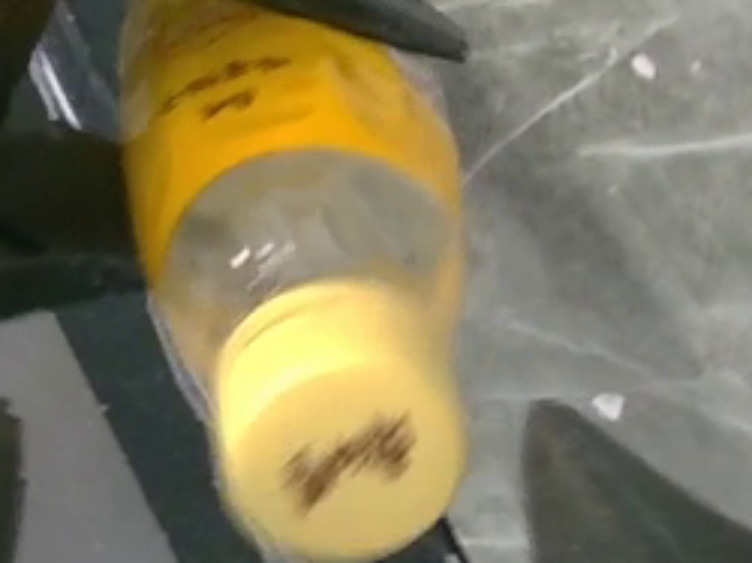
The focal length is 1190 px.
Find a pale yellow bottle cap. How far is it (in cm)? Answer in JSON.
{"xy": [335, 395], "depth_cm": 13.5}
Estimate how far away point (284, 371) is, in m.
0.136
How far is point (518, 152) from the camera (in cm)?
37.9
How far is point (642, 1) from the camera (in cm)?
35.3
